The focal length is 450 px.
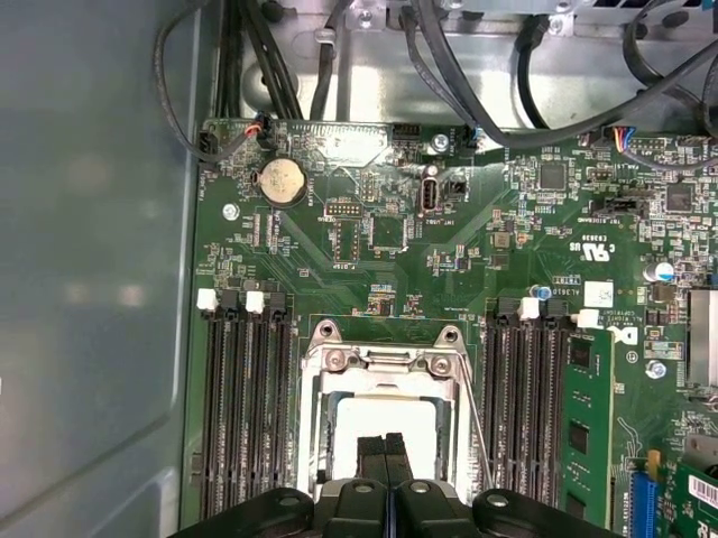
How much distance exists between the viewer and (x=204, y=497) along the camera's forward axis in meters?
0.196

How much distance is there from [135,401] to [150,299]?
0.124ft

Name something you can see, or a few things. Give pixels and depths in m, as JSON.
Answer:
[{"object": "cpu cover", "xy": [381, 361], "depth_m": 0.194}]

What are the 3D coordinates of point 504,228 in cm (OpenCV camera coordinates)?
(6.7, -2.1, 20.2)

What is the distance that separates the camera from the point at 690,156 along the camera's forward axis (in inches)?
7.93

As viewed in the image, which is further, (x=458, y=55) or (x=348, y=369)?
(x=458, y=55)

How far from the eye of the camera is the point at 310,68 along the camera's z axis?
0.733 ft

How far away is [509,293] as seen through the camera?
200mm

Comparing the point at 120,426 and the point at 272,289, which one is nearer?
the point at 120,426

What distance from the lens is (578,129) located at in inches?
7.58

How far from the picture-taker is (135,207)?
15.6 cm

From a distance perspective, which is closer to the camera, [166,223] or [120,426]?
[120,426]

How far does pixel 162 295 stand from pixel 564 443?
18.0 centimetres

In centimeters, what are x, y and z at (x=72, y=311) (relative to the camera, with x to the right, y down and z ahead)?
(-8.0, 1.1, 12.4)

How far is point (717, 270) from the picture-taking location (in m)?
0.199

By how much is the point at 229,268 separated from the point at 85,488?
0.100 metres

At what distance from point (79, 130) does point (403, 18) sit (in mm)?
160

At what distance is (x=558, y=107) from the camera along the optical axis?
0.217 metres
